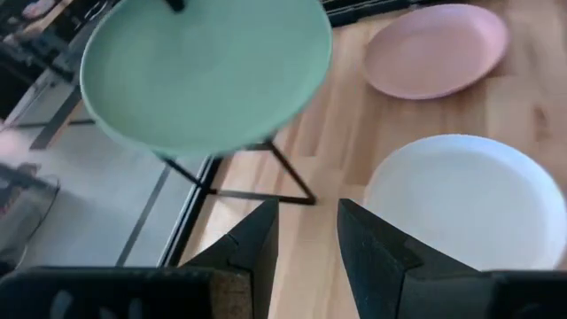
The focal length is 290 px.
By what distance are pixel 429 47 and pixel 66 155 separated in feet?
11.161

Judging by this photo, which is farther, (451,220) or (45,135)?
(45,135)

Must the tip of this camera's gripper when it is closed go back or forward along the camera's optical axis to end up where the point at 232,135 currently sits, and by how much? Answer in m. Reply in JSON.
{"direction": "forward", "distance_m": 0.082}

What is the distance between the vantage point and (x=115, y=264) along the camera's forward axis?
175.2cm

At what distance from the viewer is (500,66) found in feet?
1.301

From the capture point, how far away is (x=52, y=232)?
7.299 ft

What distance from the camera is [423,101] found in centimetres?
41.9

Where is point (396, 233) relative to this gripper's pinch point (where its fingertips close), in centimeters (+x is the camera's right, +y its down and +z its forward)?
(2.0, 0.0, -3.3)

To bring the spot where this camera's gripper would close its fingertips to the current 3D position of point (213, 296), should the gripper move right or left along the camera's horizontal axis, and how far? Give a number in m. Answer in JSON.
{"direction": "left", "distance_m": 0.019}

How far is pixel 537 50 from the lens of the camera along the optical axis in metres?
0.386

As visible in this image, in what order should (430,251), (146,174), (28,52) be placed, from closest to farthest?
(430,251) → (146,174) → (28,52)

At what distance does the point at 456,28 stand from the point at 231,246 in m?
0.540

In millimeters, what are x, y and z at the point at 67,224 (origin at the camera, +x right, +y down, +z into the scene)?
(-1688, 485, 2199)

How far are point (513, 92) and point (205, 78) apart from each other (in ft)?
1.268

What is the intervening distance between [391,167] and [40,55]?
4.148 m

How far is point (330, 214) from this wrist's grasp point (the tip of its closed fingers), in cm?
28.5

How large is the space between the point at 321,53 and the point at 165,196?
189.8 cm

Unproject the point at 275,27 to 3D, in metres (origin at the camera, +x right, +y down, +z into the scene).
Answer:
(-0.009, -0.112, 0.239)

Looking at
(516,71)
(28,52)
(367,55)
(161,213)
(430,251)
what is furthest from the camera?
(28,52)

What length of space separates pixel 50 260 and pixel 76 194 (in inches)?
21.58

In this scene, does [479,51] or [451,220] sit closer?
[451,220]

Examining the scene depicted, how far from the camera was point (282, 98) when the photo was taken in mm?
206

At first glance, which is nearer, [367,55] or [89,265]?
[367,55]

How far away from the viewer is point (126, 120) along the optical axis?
20.2 centimetres

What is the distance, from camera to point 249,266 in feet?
0.191

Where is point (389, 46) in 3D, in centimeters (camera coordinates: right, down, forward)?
(18.4, -20.5, 50.6)

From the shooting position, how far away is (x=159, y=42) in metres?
0.261
